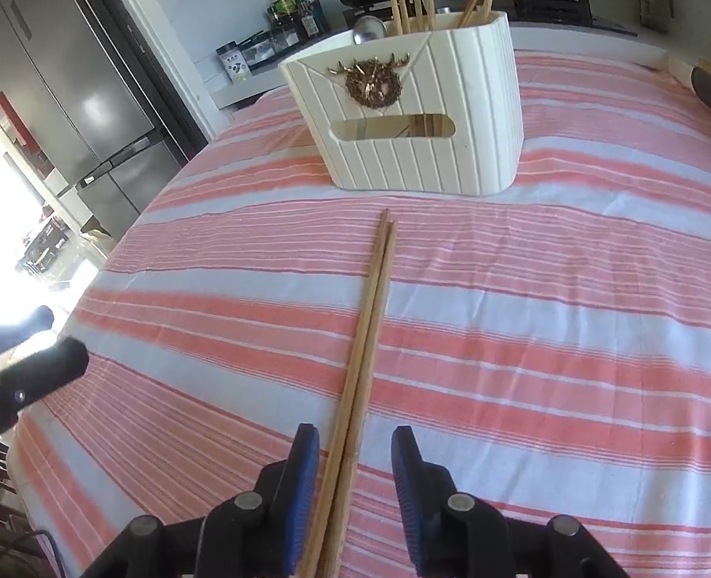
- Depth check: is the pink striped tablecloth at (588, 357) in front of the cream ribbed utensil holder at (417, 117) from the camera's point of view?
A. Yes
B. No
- A
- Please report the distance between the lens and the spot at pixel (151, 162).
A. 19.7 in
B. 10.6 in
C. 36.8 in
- C
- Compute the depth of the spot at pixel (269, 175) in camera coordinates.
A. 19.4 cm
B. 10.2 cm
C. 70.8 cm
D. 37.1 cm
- D
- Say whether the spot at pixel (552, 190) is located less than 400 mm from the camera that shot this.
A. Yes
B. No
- A
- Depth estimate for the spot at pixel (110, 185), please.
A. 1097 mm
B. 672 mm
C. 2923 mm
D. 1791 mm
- A
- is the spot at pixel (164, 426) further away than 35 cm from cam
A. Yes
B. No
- B
